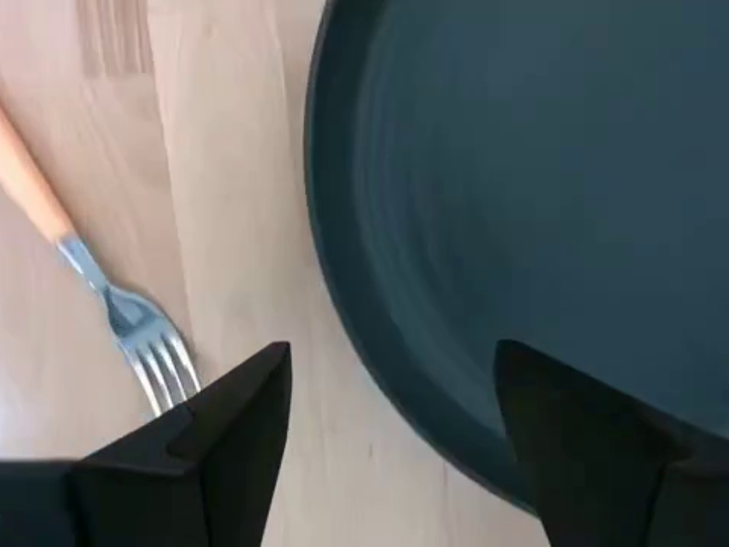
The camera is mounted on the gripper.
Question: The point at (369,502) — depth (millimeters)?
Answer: 188

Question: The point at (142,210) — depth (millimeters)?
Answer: 174

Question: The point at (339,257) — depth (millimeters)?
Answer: 153

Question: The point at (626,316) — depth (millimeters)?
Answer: 164

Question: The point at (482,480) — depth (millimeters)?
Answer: 152

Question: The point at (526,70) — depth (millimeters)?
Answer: 154

